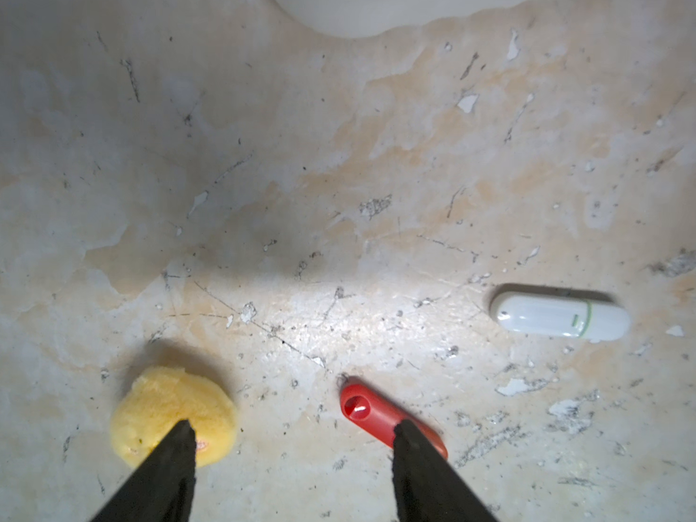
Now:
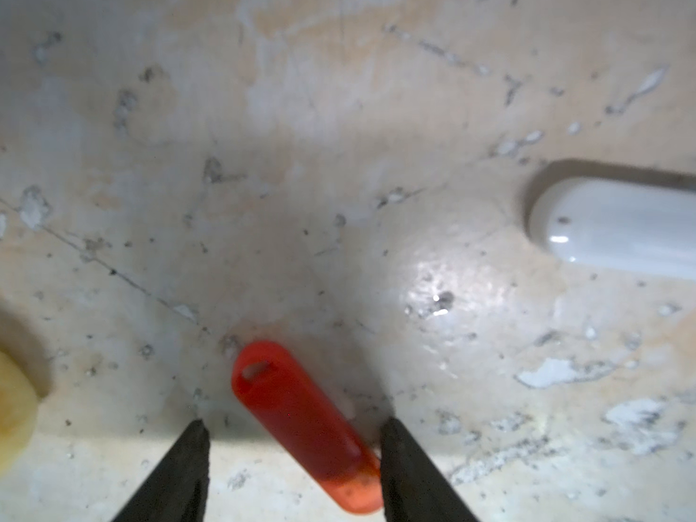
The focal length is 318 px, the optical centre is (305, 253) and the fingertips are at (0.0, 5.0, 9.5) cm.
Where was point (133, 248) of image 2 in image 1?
[295, 330]
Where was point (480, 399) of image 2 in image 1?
[479, 404]
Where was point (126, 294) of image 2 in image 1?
[288, 353]
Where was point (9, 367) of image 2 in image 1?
[226, 395]
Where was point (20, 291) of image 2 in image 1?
[231, 354]
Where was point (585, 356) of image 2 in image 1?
[531, 377]
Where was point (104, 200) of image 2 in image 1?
[284, 307]
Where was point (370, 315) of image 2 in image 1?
[416, 359]
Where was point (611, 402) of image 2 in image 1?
[550, 402]
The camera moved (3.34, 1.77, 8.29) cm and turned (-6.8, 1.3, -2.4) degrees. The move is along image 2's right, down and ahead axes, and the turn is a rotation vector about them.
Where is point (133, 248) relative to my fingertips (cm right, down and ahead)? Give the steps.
Match in image 1: (295, 330)
Lens distortion: small
Without the rotation = (295, 330) rotated by (6.8, -1.3, 2.4) degrees = (286, 290)
Shift in x = 286 - 133 = 153 px
Pixels from centre = 286 - 305 = -19 px
Depth = (focal length · move right - pixels from centre · move ahead) / shift = (318 · 3.34 - (-19) · 8.29) / 153 = (1062.12 - (-157.51)) / 153 = 1219.63 / 153 = 8.0 cm
Right of the camera = (x - centre x) · depth / focal length = (133 - 305) · 8.0 / 318 = -4.3 cm
Down from the camera = (y - centre y) · depth / focal length = (248 - 253) · 8.0 / 318 = -0.1 cm
From the fingertips = (right, down, depth) - fingertips = (-4.3, -0.1, 8.0) - (0.0, 5.0, 9.5) = (-4.3, -5.1, -1.5) cm
Would closing now pinch that exact spot? no
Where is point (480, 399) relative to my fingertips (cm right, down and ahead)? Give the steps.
Match in image 1: (479, 404)
Lens distortion: small, but non-square pixels can throw off triangulation
Depth by eye ≈ 8.8 cm
Right of the camera ≈ 4.9 cm
Down from the camera ≈ 3.8 cm
From the fingertips = (right, down, depth) - fingertips = (4.9, 3.8, 8.8) - (0.0, 5.0, 9.5) = (4.9, -1.2, -0.7) cm
Would closing now pinch that exact spot? maybe
